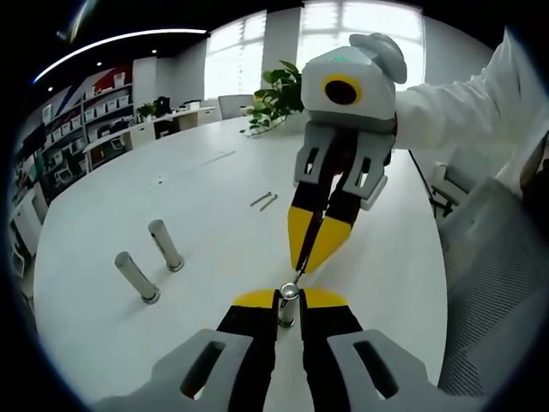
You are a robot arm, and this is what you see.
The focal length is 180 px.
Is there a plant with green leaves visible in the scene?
Yes, there is.
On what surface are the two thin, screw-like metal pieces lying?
On the white table.
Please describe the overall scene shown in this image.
Two grippers with yellow-tipped fingers meet over a white table in a bright office-like room, near a small metal cylinder held at the lower gripper. Other metal cylinders and thin screw-like pieces rest on the table. A leafy green plant, shelves, chairs and large windows are visible in the background.
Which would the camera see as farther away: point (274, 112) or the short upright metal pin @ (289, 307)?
Point (274, 112) lies farther out.
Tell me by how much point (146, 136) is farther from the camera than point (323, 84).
That's about 1790 mm.
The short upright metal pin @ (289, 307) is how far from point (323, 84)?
Straight line: 161 mm.
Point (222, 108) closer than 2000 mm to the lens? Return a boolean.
True
